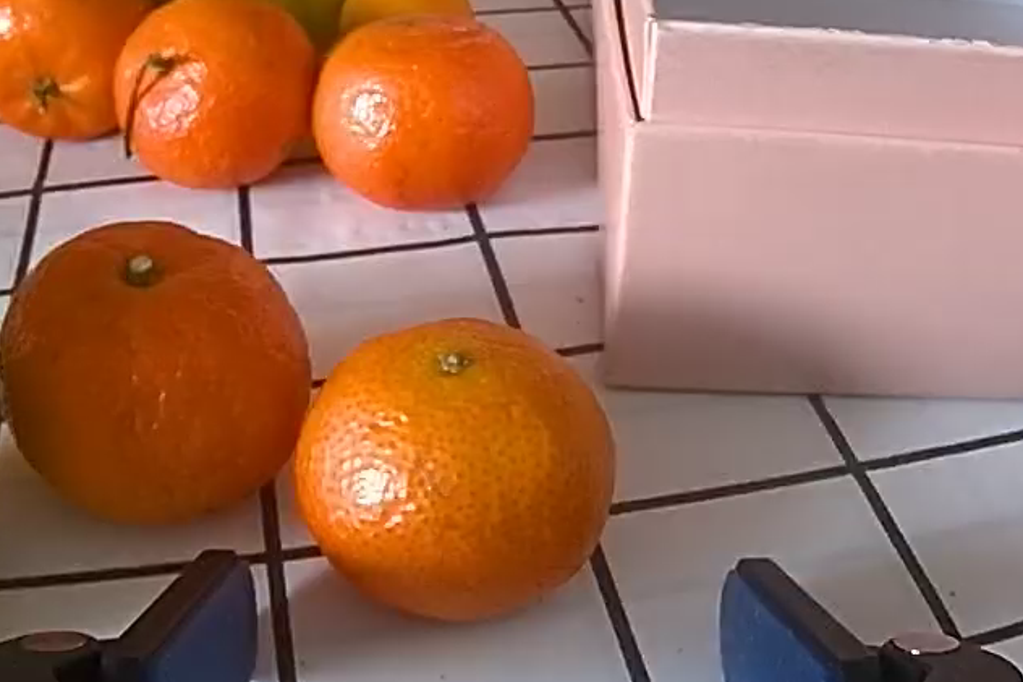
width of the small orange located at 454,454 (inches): 1.6
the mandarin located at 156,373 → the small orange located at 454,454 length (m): 0.045
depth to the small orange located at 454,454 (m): 0.152
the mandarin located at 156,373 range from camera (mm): 165
